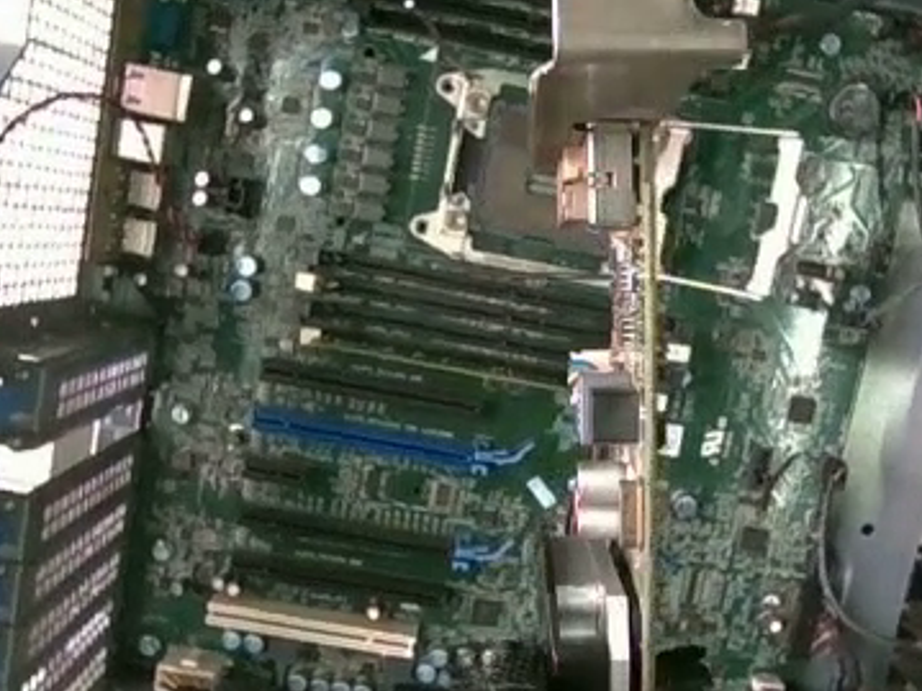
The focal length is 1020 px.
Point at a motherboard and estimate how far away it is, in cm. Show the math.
Location: (360, 271)
Endpoints: (109, 263), (858, 372)
Size in the image = √((858 − 109)² + (372 − 263)²) = 757 px
Physical size ≈ 30.5 cm
Depth = focal length × physical size / size in the image = 1020 × 30.5 / 757 = 41.1 cm
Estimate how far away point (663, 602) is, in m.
0.435
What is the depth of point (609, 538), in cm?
15.8
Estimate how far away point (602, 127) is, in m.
0.142
